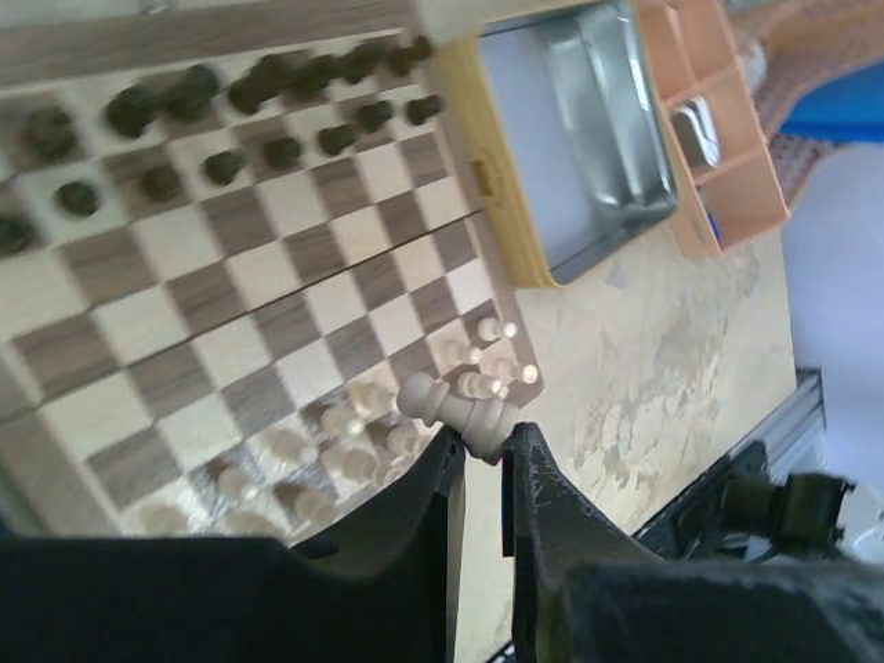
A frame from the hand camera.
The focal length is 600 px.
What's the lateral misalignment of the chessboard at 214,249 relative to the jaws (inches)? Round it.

6 inches to the left

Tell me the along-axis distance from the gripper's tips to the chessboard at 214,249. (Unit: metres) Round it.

0.15 metres

